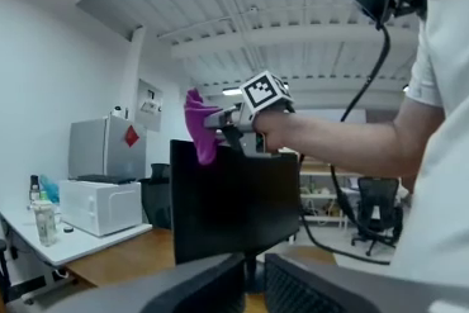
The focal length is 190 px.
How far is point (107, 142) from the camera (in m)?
1.258
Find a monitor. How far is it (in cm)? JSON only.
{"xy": [238, 204], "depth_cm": 52.1}
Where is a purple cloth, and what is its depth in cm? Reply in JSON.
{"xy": [195, 113], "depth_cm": 41.1}
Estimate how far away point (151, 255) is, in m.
0.692
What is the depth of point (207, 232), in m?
0.439
